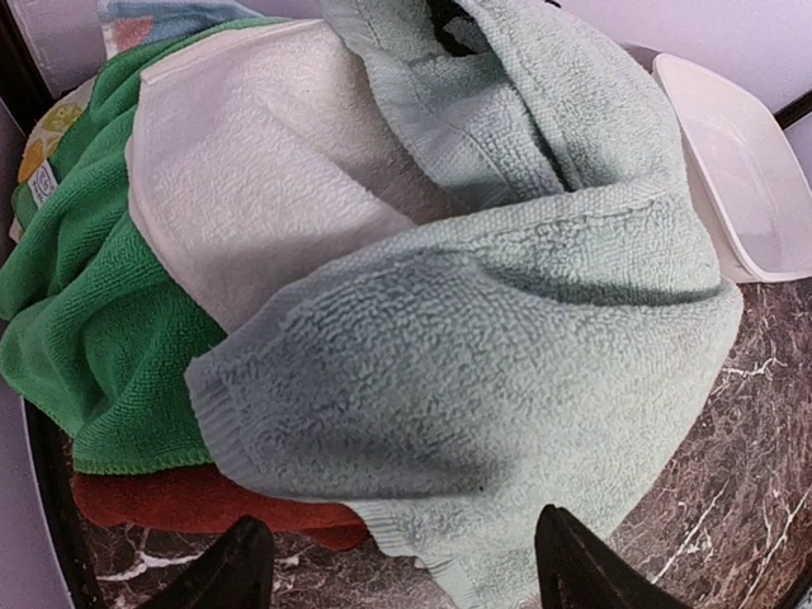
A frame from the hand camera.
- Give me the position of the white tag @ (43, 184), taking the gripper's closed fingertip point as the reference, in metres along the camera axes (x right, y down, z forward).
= [-0.215, -0.128, 0.104]
